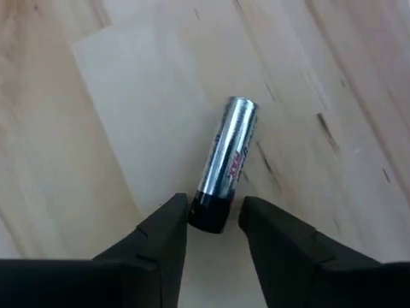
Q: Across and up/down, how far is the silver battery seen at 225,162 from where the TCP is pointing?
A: Right 0.1 cm, then up 2.1 cm.
